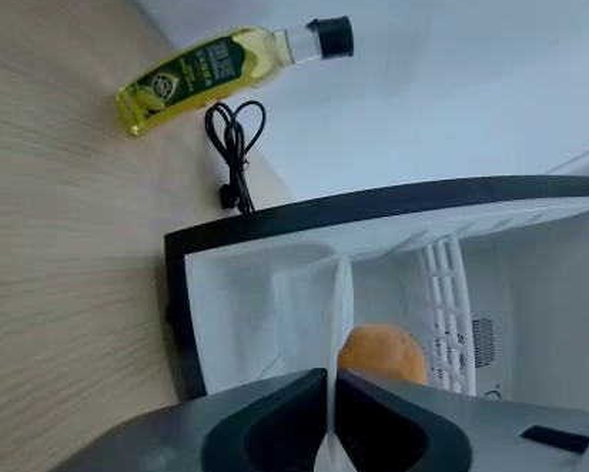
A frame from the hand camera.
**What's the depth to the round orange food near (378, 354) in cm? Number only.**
9.9

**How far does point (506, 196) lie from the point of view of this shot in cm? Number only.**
11.1

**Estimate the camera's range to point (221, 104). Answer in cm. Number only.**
27.2

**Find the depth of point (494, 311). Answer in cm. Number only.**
24.6

